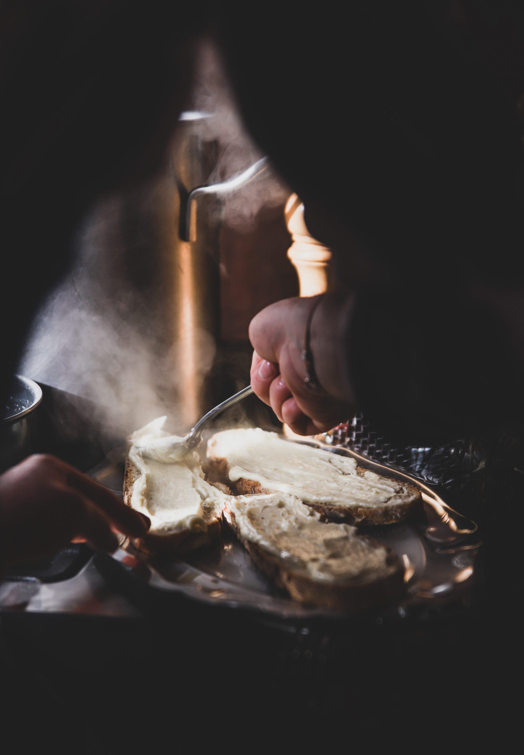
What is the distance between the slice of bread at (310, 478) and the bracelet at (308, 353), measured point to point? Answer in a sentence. That's roughly 103 millimeters.
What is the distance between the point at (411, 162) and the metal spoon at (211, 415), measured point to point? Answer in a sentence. That's roughly 221 millimeters.
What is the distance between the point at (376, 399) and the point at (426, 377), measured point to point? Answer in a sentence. That's roughly 28 millimeters.
